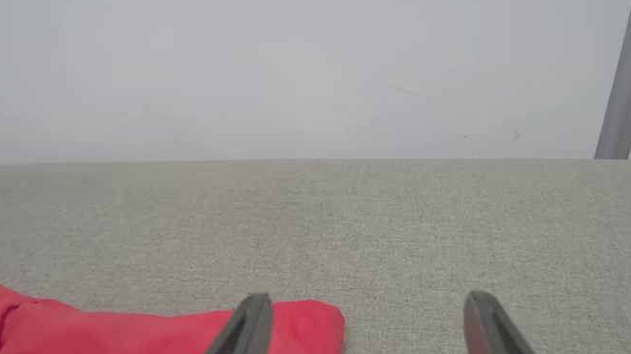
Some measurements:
Input: Which is closer to the camera if you compare the surface at (393,298) and the surface at (507,47)? Tell me briefly.
Output: That would be the surface at (393,298).
Input: Which is closer to the camera if you compare the surface at (530,182) and the surface at (152,70)? Tell me briefly.
Output: That would be the surface at (530,182).
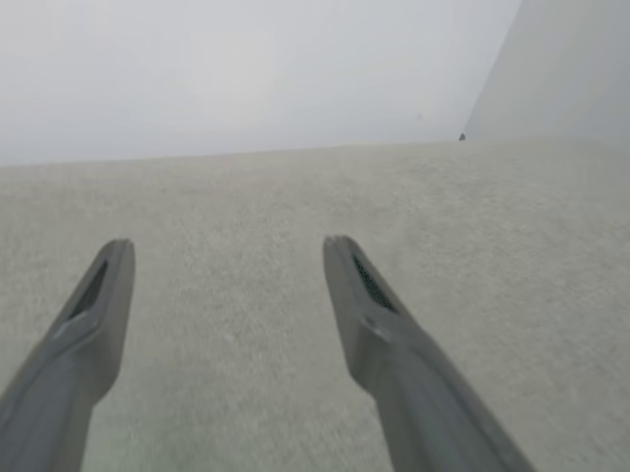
Input: Which is closer to the camera if you compare the surface at (328,414) and the surface at (347,29)? Tell me briefly.
Output: That would be the surface at (328,414).
Input: Which is closer to the camera if you compare the surface at (404,190) and the surface at (182,300)? Tell me briefly.
Output: That would be the surface at (182,300).
